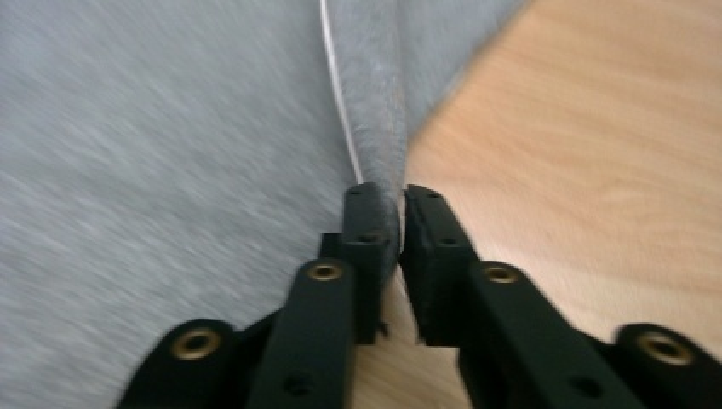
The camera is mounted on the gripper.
Q1. Which has the larger distance to the camera, the drawstring @ x=336, y=92 or the surface at x=458, y=109?
A1. The surface at x=458, y=109

Q2. Which has the larger distance to the camera, the surface at x=322, y=218 or the surface at x=533, y=29?
A2. The surface at x=533, y=29

Q3. Which has the larger distance to the camera, the surface at x=360, y=99 or the surface at x=499, y=149?
A3. The surface at x=499, y=149

Q4. Quick one: depth of the surface at x=617, y=241? Measure in inches.
A4. 5.3 inches

Q5. For this image, determine the depth of the surface at x=38, y=161. Measure in inches.
A5. 5.4 inches

Q6. how far is the drawstring @ x=336, y=92 from the surface at x=458, y=109 in real life
Measure in inches.
A6. 2.2 inches

